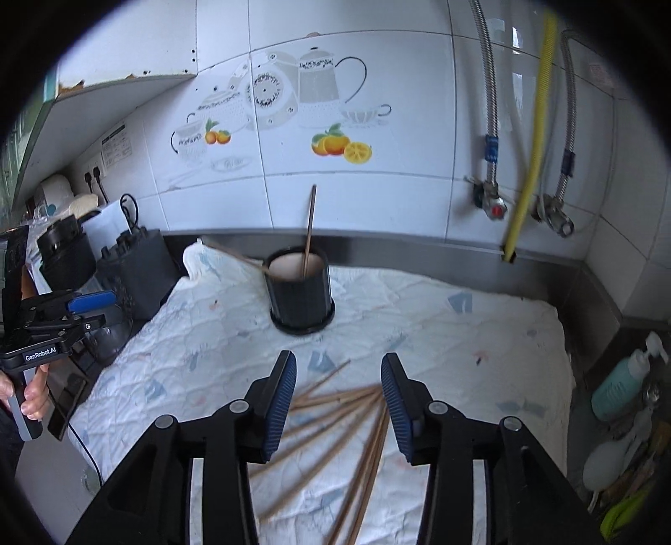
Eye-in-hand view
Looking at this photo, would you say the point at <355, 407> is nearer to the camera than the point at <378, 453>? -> No.
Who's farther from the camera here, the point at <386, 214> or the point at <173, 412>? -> point at <386, 214>
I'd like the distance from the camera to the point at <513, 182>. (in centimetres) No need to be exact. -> 32
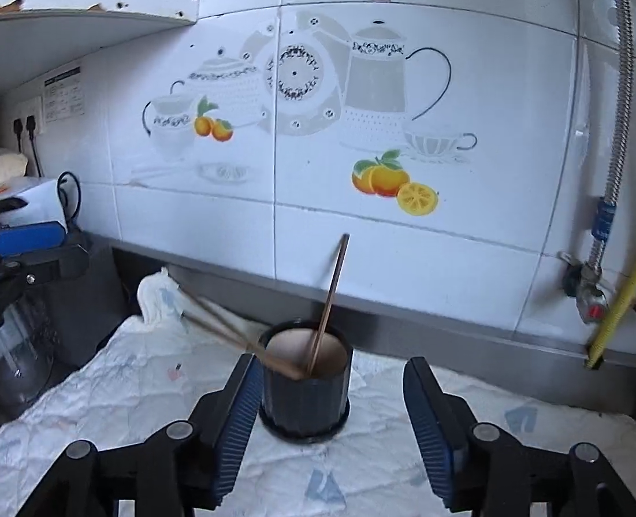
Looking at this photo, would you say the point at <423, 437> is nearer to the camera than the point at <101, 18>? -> Yes.
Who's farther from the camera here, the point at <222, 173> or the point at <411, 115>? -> point at <222, 173>
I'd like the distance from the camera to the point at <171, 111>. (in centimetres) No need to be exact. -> 44
